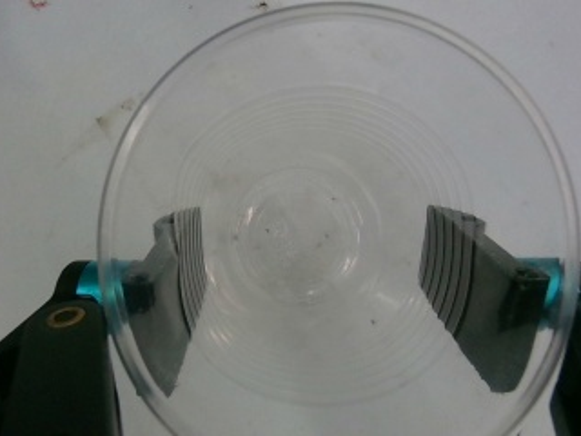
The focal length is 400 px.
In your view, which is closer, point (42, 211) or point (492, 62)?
point (42, 211)

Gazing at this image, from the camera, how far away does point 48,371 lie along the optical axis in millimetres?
56

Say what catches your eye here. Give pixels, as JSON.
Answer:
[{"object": "clear plastic cup", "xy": [336, 226]}]

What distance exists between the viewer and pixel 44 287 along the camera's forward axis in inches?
7.51

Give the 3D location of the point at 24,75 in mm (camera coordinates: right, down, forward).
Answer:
(-153, -82, 218)

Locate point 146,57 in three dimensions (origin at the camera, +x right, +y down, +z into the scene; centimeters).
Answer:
(-8.4, -9.4, 22.5)

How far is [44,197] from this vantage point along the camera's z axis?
20.2 centimetres

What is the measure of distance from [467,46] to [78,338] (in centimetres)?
24.8

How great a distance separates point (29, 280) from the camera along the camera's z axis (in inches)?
7.51

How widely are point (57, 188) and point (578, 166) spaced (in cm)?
28.1

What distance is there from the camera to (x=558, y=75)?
23.5 centimetres

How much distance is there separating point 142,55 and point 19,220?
0.11 meters

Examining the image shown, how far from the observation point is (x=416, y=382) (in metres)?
0.19

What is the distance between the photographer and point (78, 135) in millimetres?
211

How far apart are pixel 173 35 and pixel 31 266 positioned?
151 mm

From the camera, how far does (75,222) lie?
199 mm

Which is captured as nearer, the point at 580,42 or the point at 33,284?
the point at 33,284

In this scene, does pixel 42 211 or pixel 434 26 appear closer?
pixel 42 211
